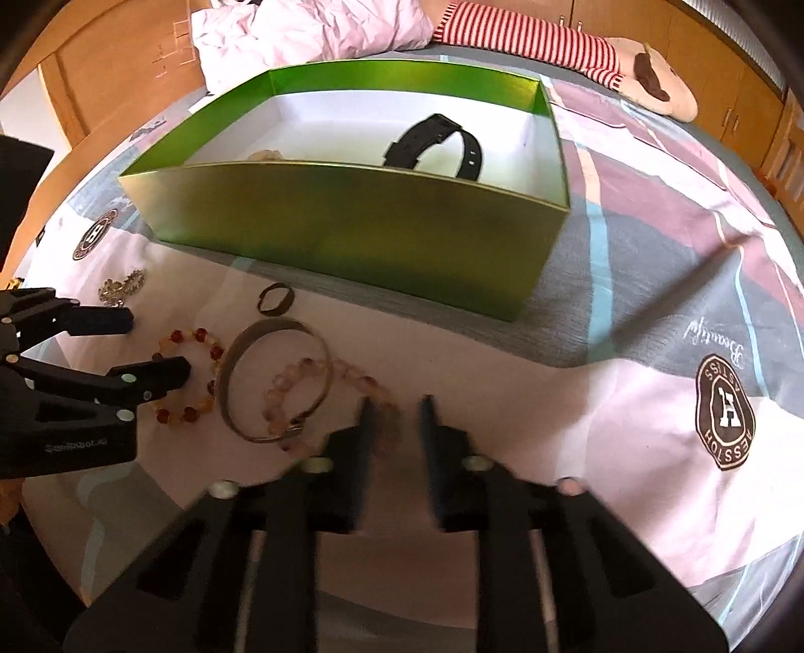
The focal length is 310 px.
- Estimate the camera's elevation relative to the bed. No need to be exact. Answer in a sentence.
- The lens's height over the bed is 13 cm.
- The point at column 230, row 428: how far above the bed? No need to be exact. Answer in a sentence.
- Relative to the bed, the height of the point at column 230, row 428 is 0 cm.
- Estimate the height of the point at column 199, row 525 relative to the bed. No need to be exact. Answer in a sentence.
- Measured up from the bed, the point at column 199, row 525 is at 6 cm.
